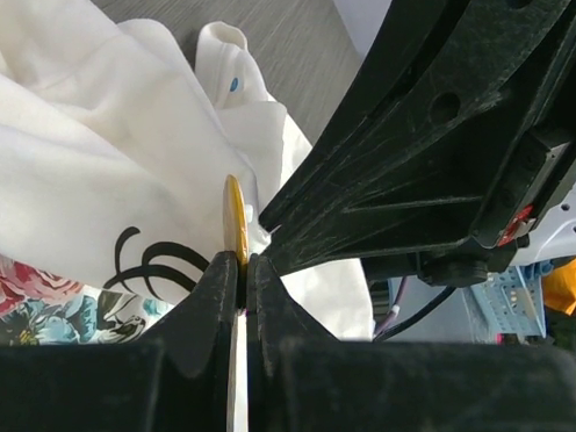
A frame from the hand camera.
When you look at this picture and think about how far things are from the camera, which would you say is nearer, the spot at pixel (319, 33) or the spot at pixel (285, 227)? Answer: spot at pixel (285, 227)
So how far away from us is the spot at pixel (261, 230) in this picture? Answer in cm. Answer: 16.8
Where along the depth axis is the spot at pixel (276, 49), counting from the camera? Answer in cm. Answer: 45.8
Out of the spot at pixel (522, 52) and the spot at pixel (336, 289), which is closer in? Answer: spot at pixel (522, 52)
